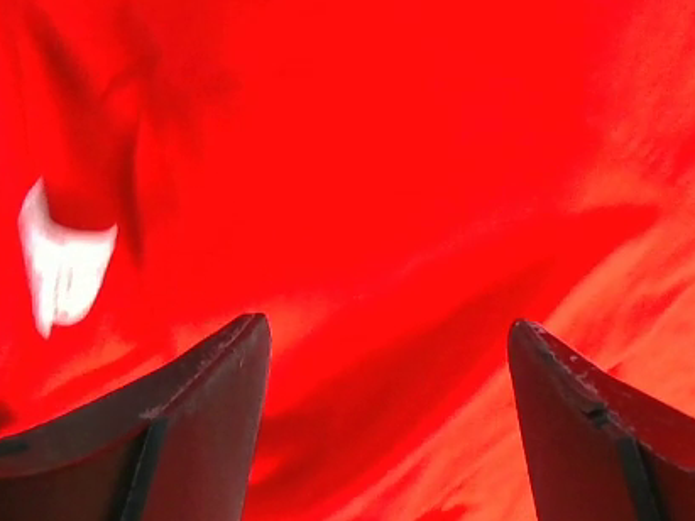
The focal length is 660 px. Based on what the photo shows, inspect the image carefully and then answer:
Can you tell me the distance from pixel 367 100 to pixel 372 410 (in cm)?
10.4

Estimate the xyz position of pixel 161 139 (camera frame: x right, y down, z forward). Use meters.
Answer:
(-0.045, -0.030, 0.164)

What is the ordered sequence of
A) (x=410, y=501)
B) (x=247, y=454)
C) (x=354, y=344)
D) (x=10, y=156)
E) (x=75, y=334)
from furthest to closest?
(x=410, y=501) > (x=354, y=344) > (x=75, y=334) > (x=10, y=156) > (x=247, y=454)

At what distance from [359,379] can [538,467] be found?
9.5 centimetres

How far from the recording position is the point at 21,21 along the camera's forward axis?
0.471 feet

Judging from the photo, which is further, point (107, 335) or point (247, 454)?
point (107, 335)

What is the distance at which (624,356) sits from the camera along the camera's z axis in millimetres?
239

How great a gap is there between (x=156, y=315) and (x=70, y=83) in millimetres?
66

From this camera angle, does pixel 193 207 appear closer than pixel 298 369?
Yes

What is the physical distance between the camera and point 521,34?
0.170 meters

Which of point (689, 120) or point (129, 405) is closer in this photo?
point (129, 405)

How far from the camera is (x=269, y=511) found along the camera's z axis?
0.232 m

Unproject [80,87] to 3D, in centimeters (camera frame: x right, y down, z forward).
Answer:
(-6.1, -4.0, 15.4)

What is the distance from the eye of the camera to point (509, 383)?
0.229 meters

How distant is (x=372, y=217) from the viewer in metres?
0.186

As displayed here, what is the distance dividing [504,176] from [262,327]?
86 millimetres

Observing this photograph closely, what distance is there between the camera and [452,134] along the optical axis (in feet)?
0.584

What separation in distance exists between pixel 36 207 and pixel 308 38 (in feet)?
0.254

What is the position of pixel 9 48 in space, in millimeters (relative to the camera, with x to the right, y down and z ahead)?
(-73, -46, 146)

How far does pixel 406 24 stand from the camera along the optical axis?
0.162 m

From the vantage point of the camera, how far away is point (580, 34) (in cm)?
17.3

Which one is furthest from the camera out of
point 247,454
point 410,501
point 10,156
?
point 410,501

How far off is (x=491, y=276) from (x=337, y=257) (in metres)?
0.050
